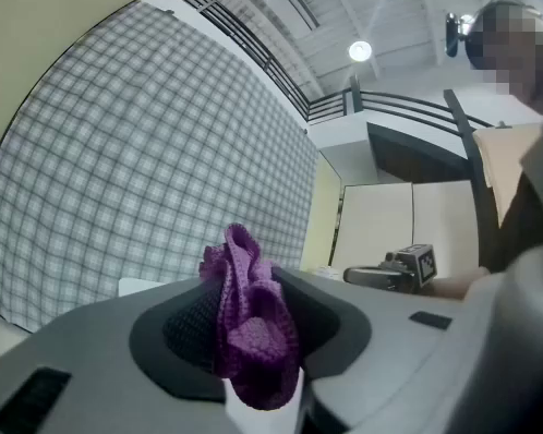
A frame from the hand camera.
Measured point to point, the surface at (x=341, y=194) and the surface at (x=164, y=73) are 241.9 cm apart.
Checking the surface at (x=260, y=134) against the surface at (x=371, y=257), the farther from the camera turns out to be the surface at (x=371, y=257).
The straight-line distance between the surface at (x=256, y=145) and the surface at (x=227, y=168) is 29.2 cm.
